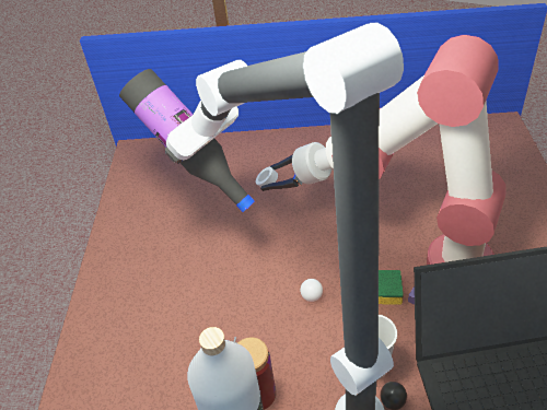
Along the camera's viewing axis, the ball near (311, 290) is 109.3 centimetres out.
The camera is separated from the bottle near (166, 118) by 100.7 centimetres.
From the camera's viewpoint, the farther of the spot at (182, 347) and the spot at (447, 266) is the spot at (182, 347).
